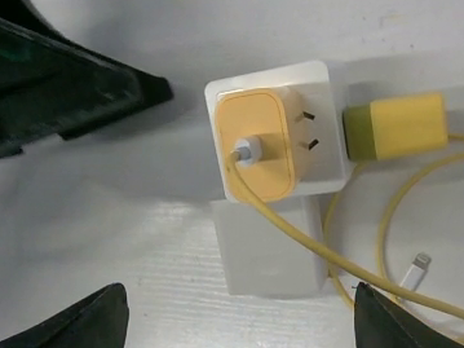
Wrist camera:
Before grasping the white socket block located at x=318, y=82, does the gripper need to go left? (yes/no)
No
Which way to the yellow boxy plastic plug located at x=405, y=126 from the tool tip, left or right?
right
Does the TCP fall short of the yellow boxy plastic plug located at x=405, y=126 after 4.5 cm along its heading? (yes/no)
Yes
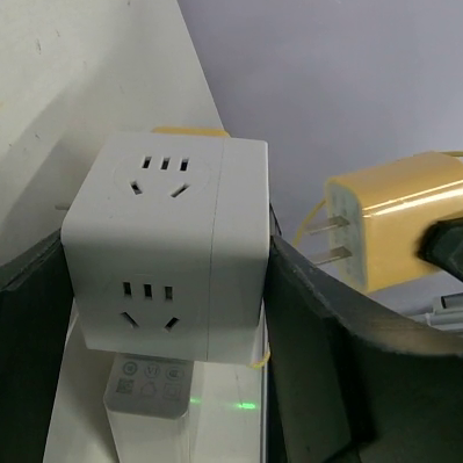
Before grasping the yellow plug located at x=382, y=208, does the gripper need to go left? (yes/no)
No
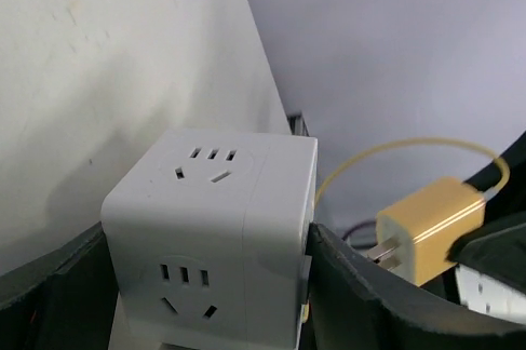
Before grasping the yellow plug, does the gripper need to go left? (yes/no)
No
